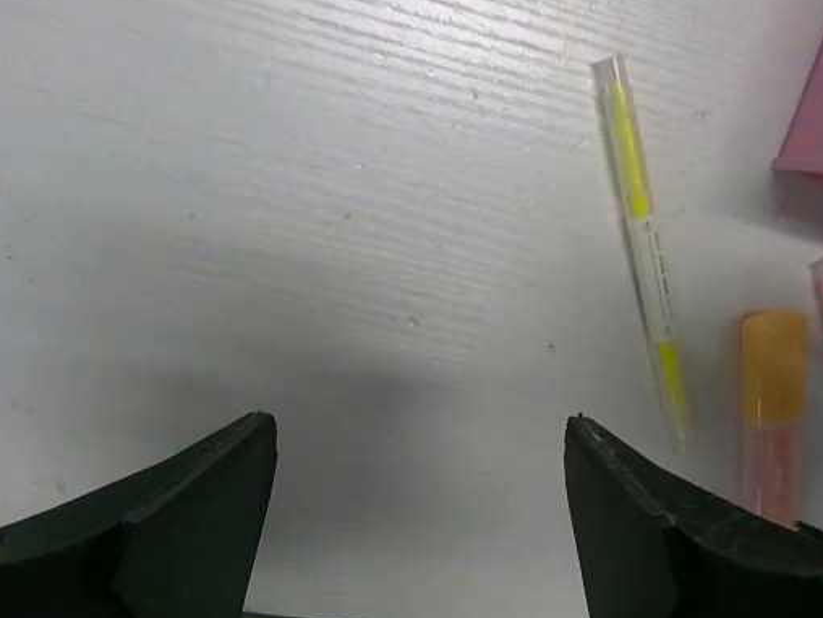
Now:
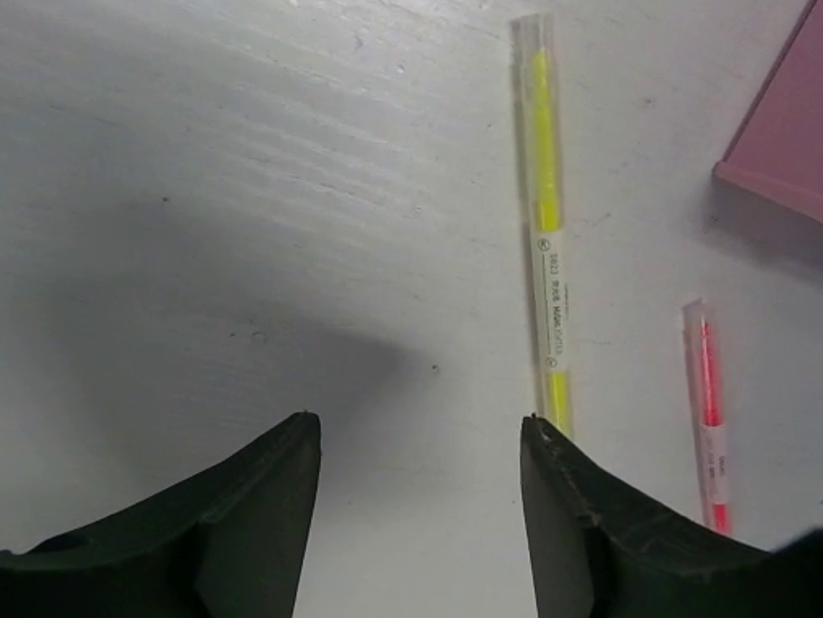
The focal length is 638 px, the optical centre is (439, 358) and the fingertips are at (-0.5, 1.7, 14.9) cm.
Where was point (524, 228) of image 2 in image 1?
[620, 219]
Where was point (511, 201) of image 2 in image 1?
[606, 199]
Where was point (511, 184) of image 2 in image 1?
[605, 185]
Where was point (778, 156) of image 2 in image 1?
[821, 139]
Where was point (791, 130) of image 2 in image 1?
out of view
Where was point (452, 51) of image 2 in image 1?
[543, 93]
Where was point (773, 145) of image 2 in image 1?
[816, 132]
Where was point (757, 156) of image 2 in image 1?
[807, 144]
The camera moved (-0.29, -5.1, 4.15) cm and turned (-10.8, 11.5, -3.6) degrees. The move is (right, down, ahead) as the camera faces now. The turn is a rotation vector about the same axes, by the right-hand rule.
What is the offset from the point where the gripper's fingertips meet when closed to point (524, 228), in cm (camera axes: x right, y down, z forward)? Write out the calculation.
Match in image 1: (620, 219)
Lens distortion: small
With the camera's turn undone = (620, 219) rotated by (10.8, -11.5, 3.6) degrees = (506, 102)
Shift in y = 102 - 228 = -126 px
Pixels from centre = 102 - 358 = -256 px
Depth = (focal length × move down - pixels from centre × move ahead) / shift = (638 × (-5.1) - (-256) × 4.15) / (-126) = (-3253.8 - (-1062.4)) / (-126) = -2191.4 / (-126) = 17.4 cm
Right of the camera = (x - centre x) × depth / focal length = (524 - 439) × 17.4 / 638 = 2.3 cm
Down from the camera = (y - centre y) × depth / focal length = (228 - 358) × 17.4 / 638 = -3.5 cm
Offset = (right, down, depth) - fingertips = (2.3, -3.5, 17.4) - (-0.5, 1.7, 14.9) = (2.8, -5.2, 2.5) cm
Between the fingers? no
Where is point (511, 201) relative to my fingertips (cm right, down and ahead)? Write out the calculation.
Match in image 1: (606, 199)
Lens distortion: small
With the camera's turn undone = (606, 199) rotated by (10.8, -11.5, 3.6) degrees = (494, 79)
Shift in y = 79 - 201 = -122 px
Pixels from centre = 79 - 358 = -279 px
Depth = (focal length × move down - pixels from centre × move ahead) / shift = (638 × (-5.1) - (-279) × 4.15) / (-122) = (-3253.8 - (-1157.85)) / (-122) = -2095.95 / (-122) = 17.2 cm
Right of the camera = (x - centre x) × depth / focal length = (511 - 439) × 17.2 / 638 = 1.9 cm
Down from the camera = (y - centre y) × depth / focal length = (201 - 358) × 17.2 / 638 = -4.2 cm
Offset = (right, down, depth) - fingertips = (1.9, -4.2, 17.2) - (-0.5, 1.7, 14.9) = (2.4, -5.9, 2.3) cm
Between the fingers? no
